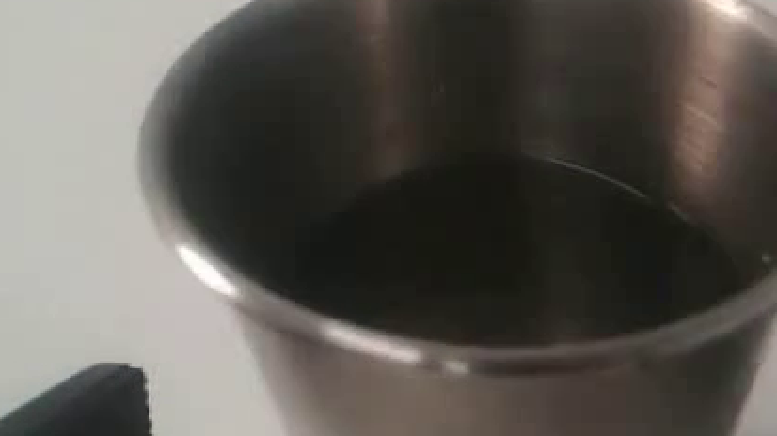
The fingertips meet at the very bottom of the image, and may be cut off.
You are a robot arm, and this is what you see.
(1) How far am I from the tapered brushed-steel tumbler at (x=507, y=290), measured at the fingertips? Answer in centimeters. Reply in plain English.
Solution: The distance from the fingertips to the tapered brushed-steel tumbler at (x=507, y=290) is 5.3 cm.
